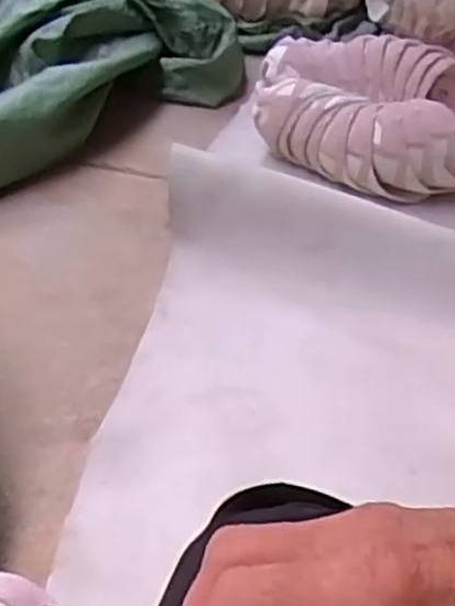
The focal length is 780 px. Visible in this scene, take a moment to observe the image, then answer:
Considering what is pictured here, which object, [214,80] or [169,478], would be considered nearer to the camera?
[169,478]

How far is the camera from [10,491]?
0.850m

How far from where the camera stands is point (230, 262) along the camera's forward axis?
104.8 centimetres

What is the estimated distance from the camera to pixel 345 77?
131.3 cm

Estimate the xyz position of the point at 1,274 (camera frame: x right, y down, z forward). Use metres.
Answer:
(-0.305, -0.040, 1.085)

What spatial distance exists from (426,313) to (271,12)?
35.02 inches

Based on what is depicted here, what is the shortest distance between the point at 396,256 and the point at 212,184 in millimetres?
274

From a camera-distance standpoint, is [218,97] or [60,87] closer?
[60,87]

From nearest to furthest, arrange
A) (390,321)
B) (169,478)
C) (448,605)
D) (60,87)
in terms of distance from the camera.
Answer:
(448,605)
(169,478)
(390,321)
(60,87)

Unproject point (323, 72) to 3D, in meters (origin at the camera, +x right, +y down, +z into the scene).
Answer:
(0.165, -0.400, 1.312)

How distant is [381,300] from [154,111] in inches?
24.69

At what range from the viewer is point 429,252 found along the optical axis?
1047 millimetres

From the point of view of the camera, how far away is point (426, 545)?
225 millimetres

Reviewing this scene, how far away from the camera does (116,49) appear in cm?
135.7

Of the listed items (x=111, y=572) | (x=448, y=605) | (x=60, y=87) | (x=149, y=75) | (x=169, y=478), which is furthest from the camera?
(x=149, y=75)

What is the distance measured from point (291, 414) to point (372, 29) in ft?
3.236

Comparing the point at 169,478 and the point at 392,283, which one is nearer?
the point at 169,478

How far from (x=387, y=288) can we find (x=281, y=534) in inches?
31.74

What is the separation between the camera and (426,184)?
3.872 ft

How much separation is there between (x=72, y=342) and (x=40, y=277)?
12.7 cm

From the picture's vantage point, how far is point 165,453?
88.3cm

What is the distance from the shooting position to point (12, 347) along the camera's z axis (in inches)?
39.48

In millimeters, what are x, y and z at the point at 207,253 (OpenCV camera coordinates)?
(-26, -67, 1053)
